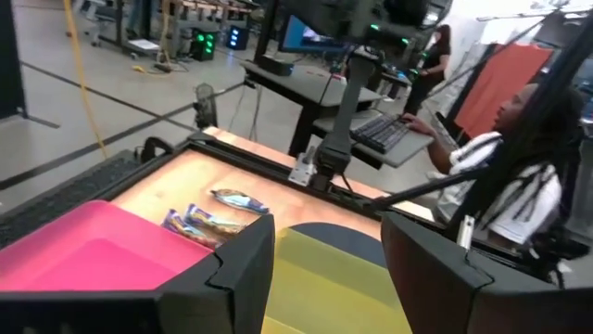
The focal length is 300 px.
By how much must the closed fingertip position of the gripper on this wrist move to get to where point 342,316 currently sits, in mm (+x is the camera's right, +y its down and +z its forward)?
(61, 222, 381)

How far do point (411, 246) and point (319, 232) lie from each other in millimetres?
594

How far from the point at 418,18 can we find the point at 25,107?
2.920m

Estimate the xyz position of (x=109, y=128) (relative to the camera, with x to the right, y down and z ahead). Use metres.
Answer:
(-1.541, -0.338, 2.424)

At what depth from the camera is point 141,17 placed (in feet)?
13.606

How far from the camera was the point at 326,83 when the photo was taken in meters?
1.392

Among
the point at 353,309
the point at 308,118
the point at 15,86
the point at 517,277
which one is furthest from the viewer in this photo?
the point at 15,86

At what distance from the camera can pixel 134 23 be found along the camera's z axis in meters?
4.178

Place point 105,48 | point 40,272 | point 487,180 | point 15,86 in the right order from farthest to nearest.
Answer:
point 105,48 > point 15,86 > point 487,180 > point 40,272

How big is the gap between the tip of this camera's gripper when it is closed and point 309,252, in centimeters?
44.7

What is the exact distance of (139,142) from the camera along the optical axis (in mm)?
2387

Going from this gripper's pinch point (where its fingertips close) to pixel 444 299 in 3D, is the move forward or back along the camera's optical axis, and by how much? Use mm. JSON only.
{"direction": "back", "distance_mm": 41}

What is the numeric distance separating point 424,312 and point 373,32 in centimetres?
45.9

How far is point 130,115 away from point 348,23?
9.202 ft

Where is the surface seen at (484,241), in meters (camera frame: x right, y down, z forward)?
(0.503, 0.194, 0.808)

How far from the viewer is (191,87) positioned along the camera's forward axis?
376.3 centimetres

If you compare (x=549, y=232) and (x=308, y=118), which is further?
(x=308, y=118)

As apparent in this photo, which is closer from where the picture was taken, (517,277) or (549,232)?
(517,277)

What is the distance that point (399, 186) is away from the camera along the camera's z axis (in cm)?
271.8

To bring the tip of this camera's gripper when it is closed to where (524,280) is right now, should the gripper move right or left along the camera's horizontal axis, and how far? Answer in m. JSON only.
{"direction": "right", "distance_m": 0.035}

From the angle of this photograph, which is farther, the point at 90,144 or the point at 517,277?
the point at 90,144

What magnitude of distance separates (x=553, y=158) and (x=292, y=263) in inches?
26.67

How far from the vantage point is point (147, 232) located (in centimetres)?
45.3

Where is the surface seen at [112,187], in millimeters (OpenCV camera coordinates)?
(-349, 33, 558)

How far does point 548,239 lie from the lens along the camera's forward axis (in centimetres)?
73.7

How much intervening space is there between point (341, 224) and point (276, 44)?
2.820 ft

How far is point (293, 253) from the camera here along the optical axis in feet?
1.787
